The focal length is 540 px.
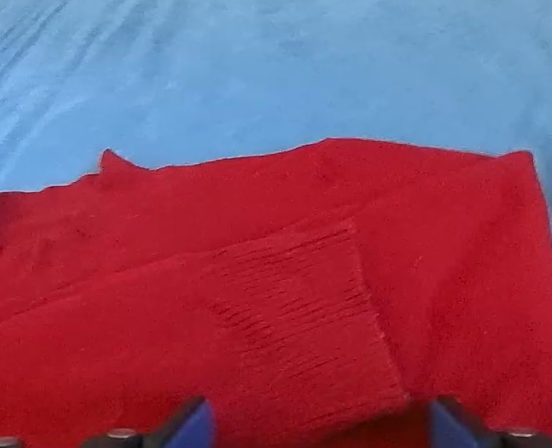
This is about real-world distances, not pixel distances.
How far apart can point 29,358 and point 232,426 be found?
78 mm

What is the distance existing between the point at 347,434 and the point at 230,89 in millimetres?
275

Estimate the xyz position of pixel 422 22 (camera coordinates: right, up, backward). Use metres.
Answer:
(0.105, 0.154, -0.381)

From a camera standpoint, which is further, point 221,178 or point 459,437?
point 221,178

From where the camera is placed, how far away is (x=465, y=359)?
0.162 m

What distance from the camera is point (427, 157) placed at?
0.776 ft

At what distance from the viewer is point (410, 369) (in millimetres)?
164

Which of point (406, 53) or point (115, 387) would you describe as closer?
point (115, 387)

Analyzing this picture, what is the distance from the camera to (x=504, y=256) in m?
0.186

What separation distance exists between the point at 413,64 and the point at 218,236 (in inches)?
7.05

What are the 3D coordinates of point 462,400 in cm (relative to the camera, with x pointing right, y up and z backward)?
(5.5, -5.1, -14.9)

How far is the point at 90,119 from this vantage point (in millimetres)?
405

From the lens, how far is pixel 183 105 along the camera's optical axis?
0.372 m

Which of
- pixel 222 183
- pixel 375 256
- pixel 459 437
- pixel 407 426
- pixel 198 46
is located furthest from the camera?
pixel 198 46

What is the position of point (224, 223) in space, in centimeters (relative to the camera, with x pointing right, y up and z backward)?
(-2.3, 0.1, -24.8)

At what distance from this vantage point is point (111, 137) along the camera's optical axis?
365 millimetres

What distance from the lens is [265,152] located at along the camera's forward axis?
0.961 feet

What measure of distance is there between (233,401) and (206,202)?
129 mm

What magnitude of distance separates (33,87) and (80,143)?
0.213 metres

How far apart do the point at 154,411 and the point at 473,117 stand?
0.702 feet

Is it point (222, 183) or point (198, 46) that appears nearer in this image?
point (222, 183)

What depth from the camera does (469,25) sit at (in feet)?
1.173

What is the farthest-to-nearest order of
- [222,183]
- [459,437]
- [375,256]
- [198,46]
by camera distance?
[198,46] → [222,183] → [375,256] → [459,437]
